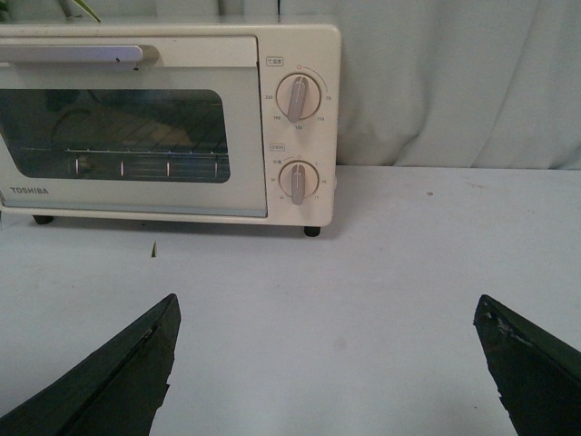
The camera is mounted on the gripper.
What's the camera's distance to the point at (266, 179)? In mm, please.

332 millimeters, roughly.

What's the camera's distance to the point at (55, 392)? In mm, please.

64 millimeters, roughly.

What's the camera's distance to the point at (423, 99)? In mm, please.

477 millimeters, roughly.

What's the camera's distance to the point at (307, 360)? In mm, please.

260 millimeters, roughly.

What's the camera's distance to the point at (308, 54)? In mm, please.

273 millimeters, roughly.

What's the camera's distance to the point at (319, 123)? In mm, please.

299 millimeters, roughly.

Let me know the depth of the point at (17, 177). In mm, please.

Estimated at 365 millimeters.

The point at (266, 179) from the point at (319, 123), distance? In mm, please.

71 millimeters or so.

